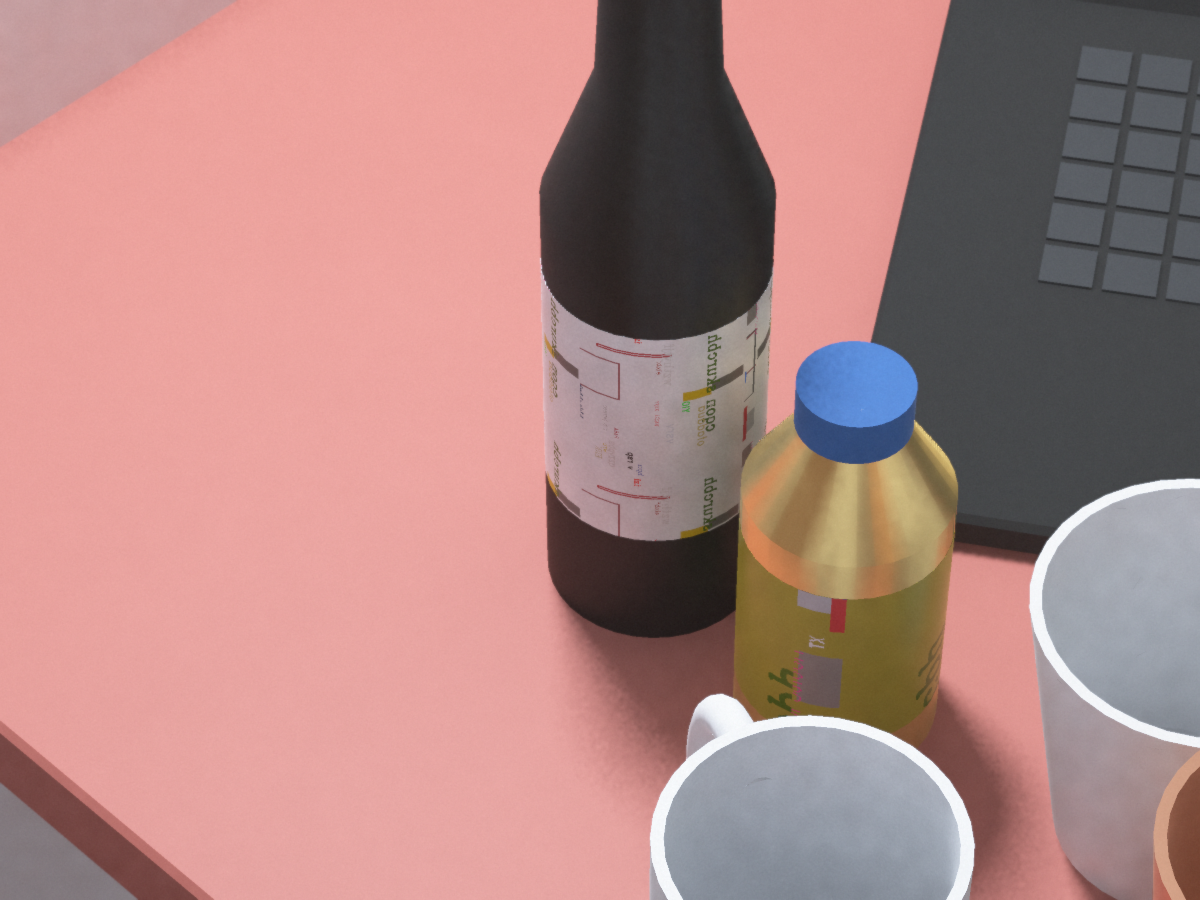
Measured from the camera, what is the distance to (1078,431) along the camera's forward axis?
99.8 cm

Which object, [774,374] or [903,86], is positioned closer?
[774,374]

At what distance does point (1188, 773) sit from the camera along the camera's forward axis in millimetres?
788

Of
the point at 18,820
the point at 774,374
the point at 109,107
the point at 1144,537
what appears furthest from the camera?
the point at 18,820

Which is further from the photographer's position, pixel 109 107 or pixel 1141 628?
pixel 109 107

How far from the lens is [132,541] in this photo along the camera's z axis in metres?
0.986

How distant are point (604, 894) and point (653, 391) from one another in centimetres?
13.1

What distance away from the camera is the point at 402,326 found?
104.6cm

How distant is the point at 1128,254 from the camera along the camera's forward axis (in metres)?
1.049

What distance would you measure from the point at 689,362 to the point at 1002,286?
0.185m

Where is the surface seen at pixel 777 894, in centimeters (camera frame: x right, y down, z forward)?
(4.3, 10.8, 84.4)

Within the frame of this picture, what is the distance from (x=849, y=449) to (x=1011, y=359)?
0.581 feet

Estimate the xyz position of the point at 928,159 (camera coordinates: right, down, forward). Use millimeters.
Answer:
(102, -90, 1079)

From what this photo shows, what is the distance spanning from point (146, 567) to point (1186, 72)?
371 millimetres

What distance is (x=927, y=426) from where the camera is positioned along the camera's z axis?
39.34 inches

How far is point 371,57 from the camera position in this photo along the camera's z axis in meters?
1.132

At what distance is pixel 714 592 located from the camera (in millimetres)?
954

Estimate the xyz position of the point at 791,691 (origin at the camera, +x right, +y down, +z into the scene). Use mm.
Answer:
(50, 63, 906)

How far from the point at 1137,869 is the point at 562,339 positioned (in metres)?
0.199

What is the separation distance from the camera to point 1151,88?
110.0cm

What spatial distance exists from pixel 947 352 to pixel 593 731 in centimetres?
16.8

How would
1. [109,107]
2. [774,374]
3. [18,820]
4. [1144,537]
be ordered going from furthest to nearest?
[18,820] → [109,107] → [774,374] → [1144,537]
